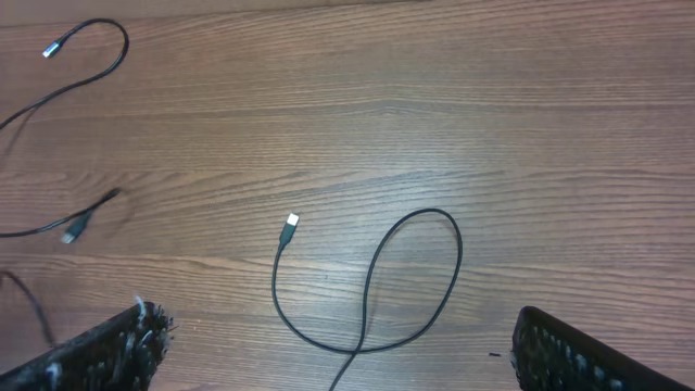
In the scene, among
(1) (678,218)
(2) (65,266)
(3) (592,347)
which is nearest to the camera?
(3) (592,347)

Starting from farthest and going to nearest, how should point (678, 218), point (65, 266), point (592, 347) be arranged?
point (65, 266) → point (678, 218) → point (592, 347)

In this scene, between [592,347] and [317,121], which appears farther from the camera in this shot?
[317,121]

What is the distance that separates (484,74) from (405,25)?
5.22 inches

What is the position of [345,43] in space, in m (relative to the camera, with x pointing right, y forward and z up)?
(0.002, 0.510, 0.218)

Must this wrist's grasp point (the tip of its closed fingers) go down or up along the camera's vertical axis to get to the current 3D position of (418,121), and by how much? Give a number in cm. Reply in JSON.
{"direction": "up", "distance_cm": 13.4}

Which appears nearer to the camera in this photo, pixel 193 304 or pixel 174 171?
pixel 193 304

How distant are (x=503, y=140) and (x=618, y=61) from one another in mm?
185

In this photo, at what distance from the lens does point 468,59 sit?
48.4 cm

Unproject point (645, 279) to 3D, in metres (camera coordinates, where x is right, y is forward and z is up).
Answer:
(0.356, 0.412, -0.101)

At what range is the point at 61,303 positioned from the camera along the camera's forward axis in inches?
19.54

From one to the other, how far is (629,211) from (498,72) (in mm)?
237

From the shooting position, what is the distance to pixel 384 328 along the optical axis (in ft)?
1.440

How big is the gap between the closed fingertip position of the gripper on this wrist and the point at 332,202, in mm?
380

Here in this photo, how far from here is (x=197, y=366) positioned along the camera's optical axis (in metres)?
0.459

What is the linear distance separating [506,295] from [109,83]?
2.139 feet

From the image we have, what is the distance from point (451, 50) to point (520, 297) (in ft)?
1.108

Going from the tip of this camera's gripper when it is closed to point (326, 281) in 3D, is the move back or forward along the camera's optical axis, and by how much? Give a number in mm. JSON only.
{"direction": "forward", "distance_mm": 362}

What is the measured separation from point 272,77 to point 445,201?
0.996 feet

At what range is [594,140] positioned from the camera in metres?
0.445

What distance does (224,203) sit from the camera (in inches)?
19.37

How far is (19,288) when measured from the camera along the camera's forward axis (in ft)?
1.667

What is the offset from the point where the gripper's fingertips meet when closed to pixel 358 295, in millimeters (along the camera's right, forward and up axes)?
(19, 354, -95)

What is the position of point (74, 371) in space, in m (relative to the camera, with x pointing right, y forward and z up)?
(-0.050, 0.065, -0.033)

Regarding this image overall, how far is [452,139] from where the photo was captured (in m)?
0.468

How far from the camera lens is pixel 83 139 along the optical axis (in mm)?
537

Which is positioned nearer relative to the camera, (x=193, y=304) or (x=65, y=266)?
(x=193, y=304)
